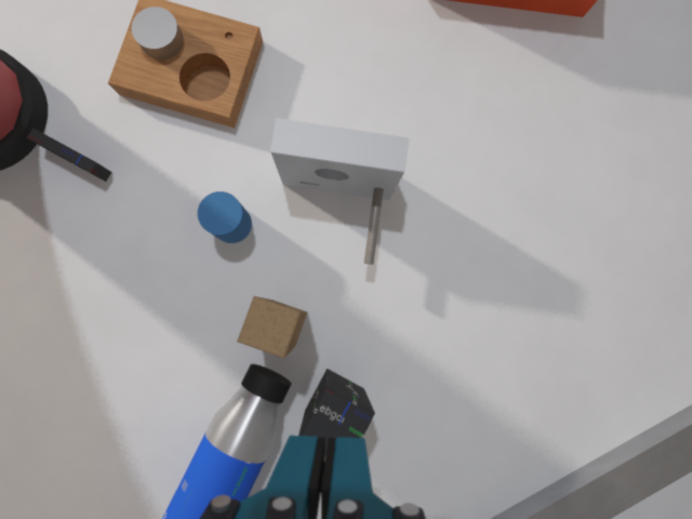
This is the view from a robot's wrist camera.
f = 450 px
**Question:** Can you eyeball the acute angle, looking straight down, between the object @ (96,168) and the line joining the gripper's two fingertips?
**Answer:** 27 deg

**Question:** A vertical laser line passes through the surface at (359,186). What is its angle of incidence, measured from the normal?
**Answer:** 90 deg

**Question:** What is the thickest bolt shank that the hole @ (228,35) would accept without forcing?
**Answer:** 6 mm

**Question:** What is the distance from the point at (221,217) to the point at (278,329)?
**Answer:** 92 mm

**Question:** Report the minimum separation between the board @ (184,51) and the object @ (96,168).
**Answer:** 52 mm

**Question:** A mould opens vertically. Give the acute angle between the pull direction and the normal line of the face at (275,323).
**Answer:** 0 deg

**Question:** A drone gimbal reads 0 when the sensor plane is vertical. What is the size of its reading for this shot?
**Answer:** 83 deg

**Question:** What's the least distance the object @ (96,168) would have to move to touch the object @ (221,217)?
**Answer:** 80 mm

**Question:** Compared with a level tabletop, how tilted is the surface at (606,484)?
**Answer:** 0 deg

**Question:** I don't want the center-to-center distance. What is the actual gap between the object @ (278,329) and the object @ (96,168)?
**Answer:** 148 mm

